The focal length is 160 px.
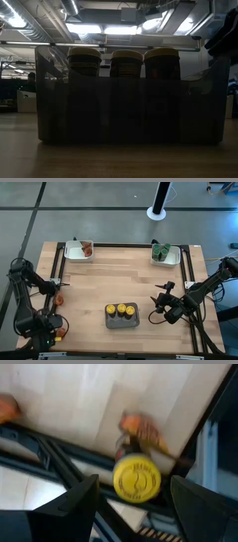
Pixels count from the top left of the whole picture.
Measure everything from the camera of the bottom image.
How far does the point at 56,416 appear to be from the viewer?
0.256 metres

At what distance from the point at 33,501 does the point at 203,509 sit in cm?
33.4

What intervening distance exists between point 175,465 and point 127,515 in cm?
14.5

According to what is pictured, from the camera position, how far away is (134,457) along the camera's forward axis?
0.166 metres

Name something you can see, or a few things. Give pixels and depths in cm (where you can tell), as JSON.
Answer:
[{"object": "reddish-orange packet", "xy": [144, 433]}, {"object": "yellow-lidded jar", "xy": [137, 477], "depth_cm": 17.1}]

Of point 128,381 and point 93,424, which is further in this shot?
point 93,424

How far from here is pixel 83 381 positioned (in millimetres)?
236

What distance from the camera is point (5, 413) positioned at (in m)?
0.213

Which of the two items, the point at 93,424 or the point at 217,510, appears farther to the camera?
the point at 93,424

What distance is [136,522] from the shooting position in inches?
13.58

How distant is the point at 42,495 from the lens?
0.313 m

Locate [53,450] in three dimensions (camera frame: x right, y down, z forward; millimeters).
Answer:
(-94, -4, 229)

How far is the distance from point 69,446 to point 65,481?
0.259 ft

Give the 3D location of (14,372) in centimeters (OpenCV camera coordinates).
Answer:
(-15.2, -11.8, 22.9)

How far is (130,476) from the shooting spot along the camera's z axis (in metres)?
0.170

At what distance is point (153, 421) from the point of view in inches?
10.27
